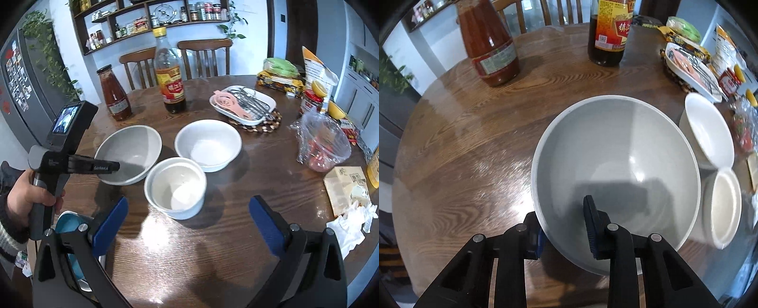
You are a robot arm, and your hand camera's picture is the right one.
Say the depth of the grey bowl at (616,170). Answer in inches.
5.5 in
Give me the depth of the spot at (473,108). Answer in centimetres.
19.1 cm
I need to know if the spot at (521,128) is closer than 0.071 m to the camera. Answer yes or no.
no
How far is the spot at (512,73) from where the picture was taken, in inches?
7.6 in
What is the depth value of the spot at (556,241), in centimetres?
7.9 cm
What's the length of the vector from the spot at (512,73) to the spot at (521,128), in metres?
0.108 m
